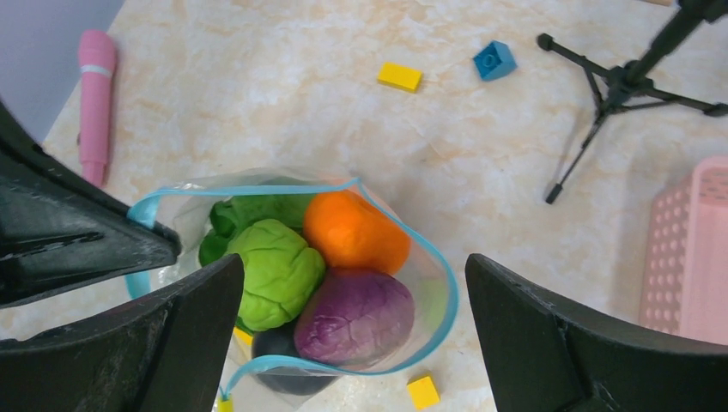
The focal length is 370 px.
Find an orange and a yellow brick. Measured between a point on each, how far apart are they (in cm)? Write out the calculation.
Orange: at (360, 240), depth ≈ 24.9 cm
Yellow brick: at (397, 76), depth ≈ 44.8 cm
Gap across the image ≈ 18.6 cm
Depth gap = 44.8 - 24.9 = 19.9 cm
Total distance = sqrt(gap across the image^2 + depth gap^2) = sqrt(18.6^2 + 19.9^2) = 27.2 cm
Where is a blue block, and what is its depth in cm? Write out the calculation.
Pixel: (494, 60)
Opposite edges: (487, 47), (502, 77)
Size in pixels = sqrt((502 - 487)^2 + (77 - 47)^2) = 34 px
Physical size ≈ 3.8 cm
Distance = focal length * physical size / size in pixels = 370 * 3.8 / 34 = 41.4 cm
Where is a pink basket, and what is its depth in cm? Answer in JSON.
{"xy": [683, 308], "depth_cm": 28.5}
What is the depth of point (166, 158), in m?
0.507
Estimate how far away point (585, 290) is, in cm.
36.9
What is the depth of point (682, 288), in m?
0.288
